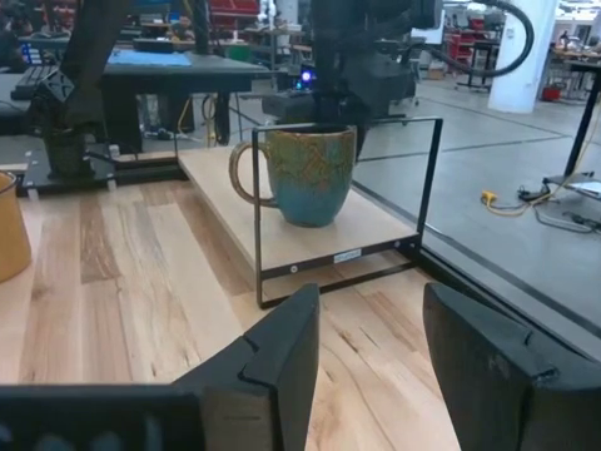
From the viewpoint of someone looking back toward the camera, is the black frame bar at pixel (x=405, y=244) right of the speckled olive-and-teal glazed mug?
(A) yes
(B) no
B
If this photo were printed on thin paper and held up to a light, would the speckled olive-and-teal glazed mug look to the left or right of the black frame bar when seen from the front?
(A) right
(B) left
B
